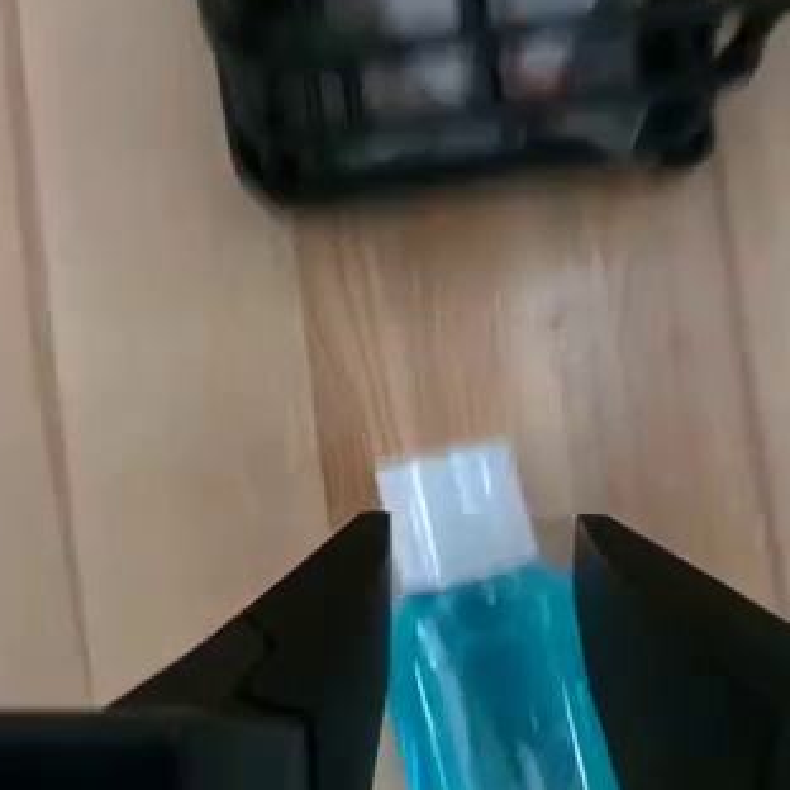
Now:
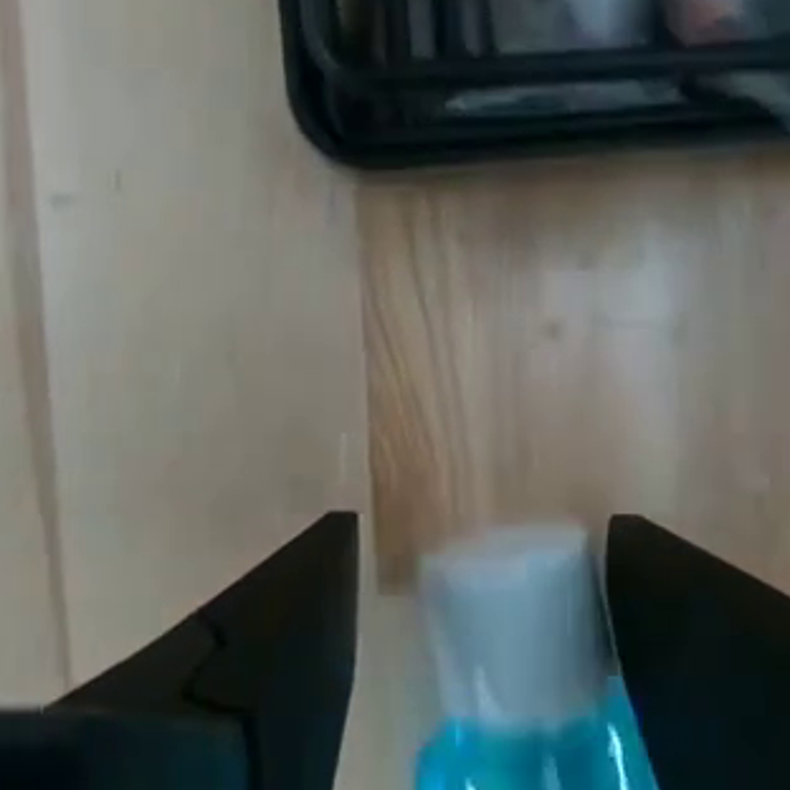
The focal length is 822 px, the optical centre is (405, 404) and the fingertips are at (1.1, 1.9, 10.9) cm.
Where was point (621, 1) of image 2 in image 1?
[465, 73]
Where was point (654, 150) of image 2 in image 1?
[523, 181]
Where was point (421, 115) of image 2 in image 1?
[337, 163]
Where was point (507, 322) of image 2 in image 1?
[419, 322]
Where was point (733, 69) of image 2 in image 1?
[567, 116]
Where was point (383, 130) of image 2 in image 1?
[309, 175]
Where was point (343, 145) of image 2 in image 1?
[278, 191]
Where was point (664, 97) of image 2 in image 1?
[513, 143]
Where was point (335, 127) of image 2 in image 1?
[270, 179]
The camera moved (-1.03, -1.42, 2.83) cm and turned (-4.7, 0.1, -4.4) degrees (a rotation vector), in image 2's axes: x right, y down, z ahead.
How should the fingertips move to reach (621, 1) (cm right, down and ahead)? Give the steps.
Same point in image 1: (465, 73)
Lens distortion: small
With the camera's turn undone = (465, 73) rotated by (4.7, -0.1, 4.4) degrees = (495, -2)
Parallax in x = 495 - 621 = -126 px
Pixels from centre = 495 - 405 = 90 px
Depth = (focal length · move right - pixels from centre · move ahead) / parallax = (822 · (-1.03) - 90 · 2.83) / (-126) = (-846.66 - 254.7) / (-126) = -1101.36 / (-126) = 8.7 cm
Right of the camera = (x - centre x) · depth / focal length = (621 - 405) · 8.7 / 822 = 2.3 cm
Down from the camera = (y - centre y) · depth / focal length = (1 - 404) · 8.7 / 822 = -4.3 cm
From the fingertips = (right, down, depth) - fingertips = (2.3, -4.3, 8.7) - (1.1, 1.9, 10.9) = (1.2, -6.2, -2.2) cm
If I closed now, would that point be between the fingertips? no
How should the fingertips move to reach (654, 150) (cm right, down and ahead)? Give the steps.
Same point in image 1: (523, 181)
Lens distortion: small
With the camera's turn undone = (523, 181) rotated by (4.7, -0.1, 4.4) degrees = (544, 117)
Parallax in x = 544 - 654 = -110 px
Pixels from centre = 544 - 405 = 139 px
Depth = (focal length · move right - pixels from centre · move ahead) / parallax = (822 · (-1.03) - 139 · 2.83) / (-110) = (-846.66 - 393.37) / (-110) = -1240.03 / (-110) = 11.3 cm
Right of the camera = (x - centre x) · depth / focal length = (654 - 405) · 11.3 / 822 = 3.4 cm
Down from the camera = (y - centre y) · depth / focal length = (150 - 404) · 11.3 / 822 = -3.5 cm
From the fingertips = (right, down, depth) - fingertips = (3.4, -3.5, 11.3) - (1.1, 1.9, 10.9) = (2.3, -5.4, 0.4) cm
If I closed now, would that point be between the fingertips? no
